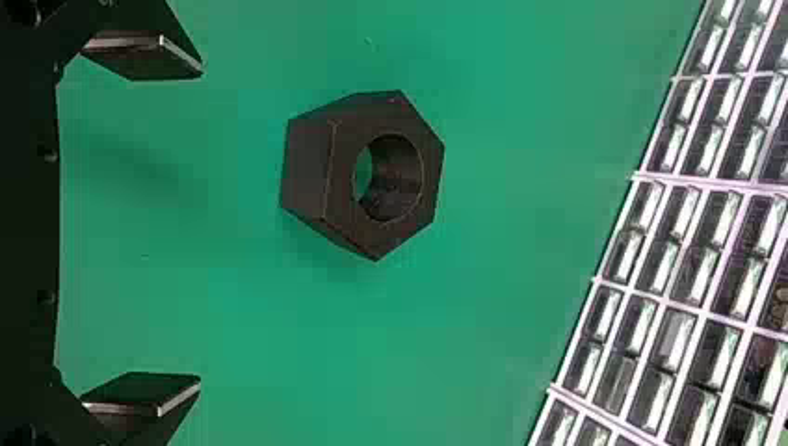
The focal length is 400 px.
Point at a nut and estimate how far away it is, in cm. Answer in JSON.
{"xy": [372, 121], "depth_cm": 21.5}
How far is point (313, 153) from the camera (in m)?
0.217
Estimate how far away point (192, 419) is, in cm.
23.6
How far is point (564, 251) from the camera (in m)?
0.505
